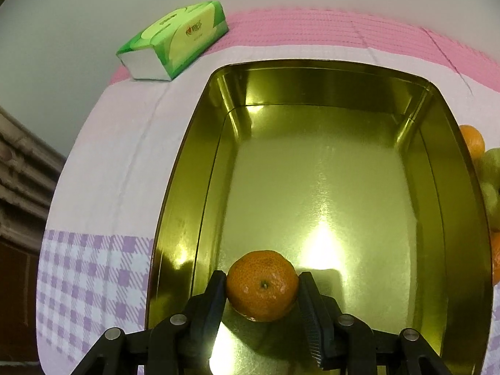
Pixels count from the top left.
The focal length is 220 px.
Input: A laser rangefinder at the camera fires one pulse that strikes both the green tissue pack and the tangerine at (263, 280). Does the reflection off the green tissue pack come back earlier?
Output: no
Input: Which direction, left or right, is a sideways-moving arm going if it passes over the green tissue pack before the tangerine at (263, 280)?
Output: right
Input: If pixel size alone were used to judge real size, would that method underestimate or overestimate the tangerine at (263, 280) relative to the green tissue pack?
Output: overestimate
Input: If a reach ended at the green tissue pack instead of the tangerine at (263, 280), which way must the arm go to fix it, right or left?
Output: right
